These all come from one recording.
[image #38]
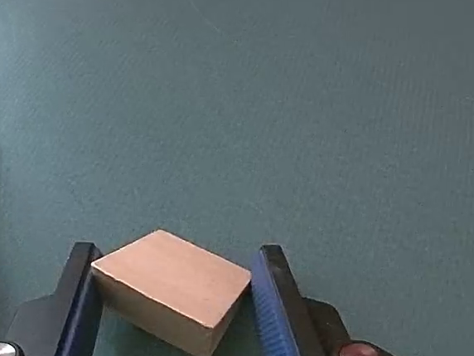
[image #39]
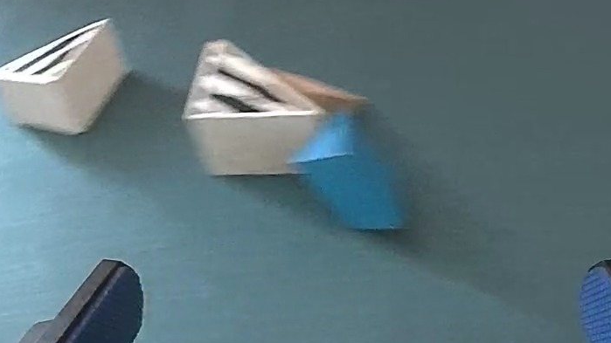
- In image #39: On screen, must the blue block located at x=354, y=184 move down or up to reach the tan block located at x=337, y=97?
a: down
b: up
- b
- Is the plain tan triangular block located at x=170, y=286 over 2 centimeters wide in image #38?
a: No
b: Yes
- b
